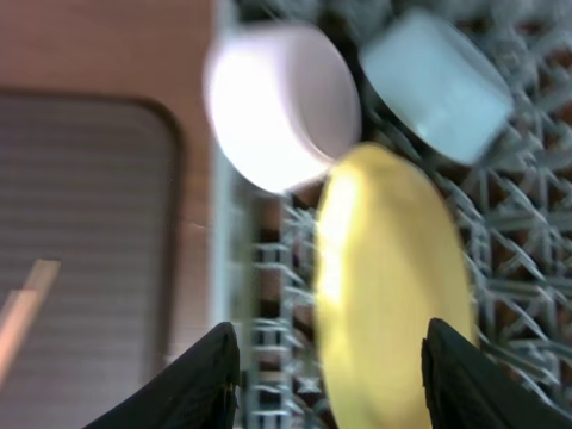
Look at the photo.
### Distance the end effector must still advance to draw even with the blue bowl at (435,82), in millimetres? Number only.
223

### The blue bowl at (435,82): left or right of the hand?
right

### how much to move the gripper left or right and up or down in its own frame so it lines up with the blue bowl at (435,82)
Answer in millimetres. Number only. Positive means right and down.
[79, -41]

